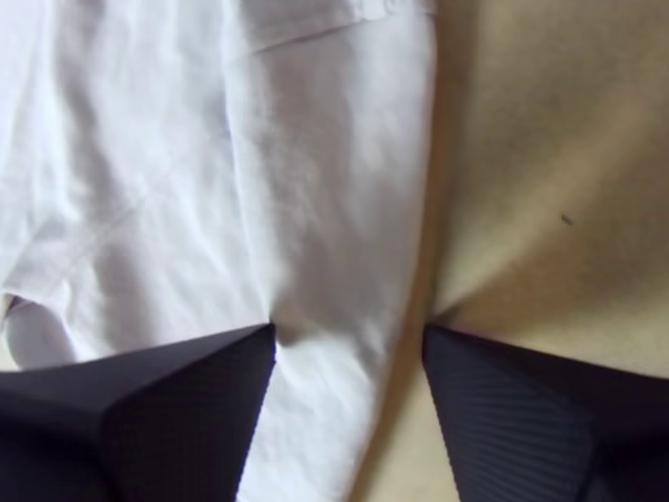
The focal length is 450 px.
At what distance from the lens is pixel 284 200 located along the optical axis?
0.328 ft

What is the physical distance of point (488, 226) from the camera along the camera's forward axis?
100 millimetres

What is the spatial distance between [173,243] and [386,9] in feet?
0.31

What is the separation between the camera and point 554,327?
0.330 feet

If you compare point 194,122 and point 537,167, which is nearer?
point 537,167

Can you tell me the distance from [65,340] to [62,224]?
0.169ft

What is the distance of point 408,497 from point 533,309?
82 millimetres

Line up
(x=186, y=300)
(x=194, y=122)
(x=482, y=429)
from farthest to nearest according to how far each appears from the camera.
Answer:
(x=186, y=300) > (x=194, y=122) > (x=482, y=429)

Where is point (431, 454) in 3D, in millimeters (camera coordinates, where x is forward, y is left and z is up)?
(126, -29, -63)

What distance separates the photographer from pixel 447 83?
0.09 meters

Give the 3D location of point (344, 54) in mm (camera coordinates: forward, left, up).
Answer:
(88, -2, 41)

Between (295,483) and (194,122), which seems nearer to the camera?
(194,122)

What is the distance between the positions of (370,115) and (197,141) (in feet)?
0.18

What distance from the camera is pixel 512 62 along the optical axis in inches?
3.38

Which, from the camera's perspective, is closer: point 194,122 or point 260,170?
point 260,170

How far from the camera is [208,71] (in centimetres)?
11.3

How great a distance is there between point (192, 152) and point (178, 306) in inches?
2.09

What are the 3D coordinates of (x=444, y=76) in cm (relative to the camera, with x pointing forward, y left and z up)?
(9.2, -2.4, 3.8)

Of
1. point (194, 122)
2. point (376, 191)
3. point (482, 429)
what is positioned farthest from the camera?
point (194, 122)

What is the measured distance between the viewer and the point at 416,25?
0.280 feet

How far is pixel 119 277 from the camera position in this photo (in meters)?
0.15

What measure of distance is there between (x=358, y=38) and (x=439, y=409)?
0.280ft

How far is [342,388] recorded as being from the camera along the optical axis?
0.380 ft
